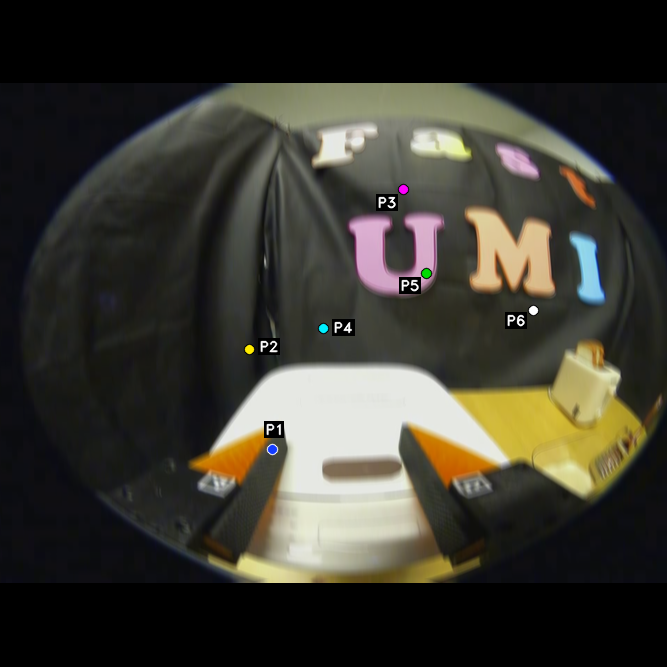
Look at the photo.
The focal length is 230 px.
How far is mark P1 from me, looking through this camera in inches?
4.5
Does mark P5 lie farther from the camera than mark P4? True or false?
false
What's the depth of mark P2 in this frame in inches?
25.3
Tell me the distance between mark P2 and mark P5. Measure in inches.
23.2
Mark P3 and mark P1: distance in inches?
30.5
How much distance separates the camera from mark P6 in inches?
18.7
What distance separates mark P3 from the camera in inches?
21.0
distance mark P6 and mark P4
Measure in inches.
27.1
